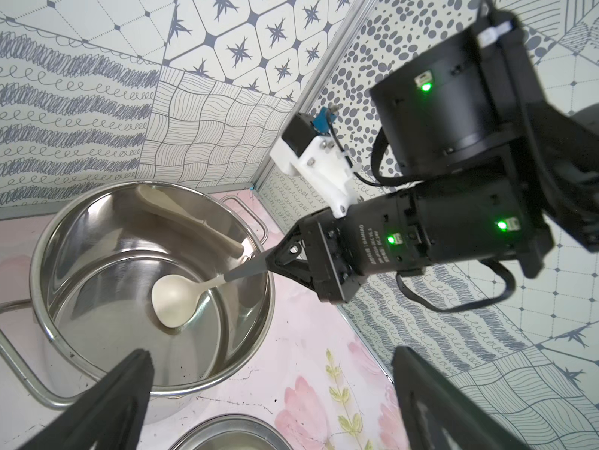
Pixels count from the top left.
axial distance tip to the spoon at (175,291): 28.0 cm
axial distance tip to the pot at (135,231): 29.6 cm
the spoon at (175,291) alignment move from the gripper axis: Left by 16.9 cm, down by 21.9 cm
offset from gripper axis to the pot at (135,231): Left by 22.2 cm, down by 11.5 cm
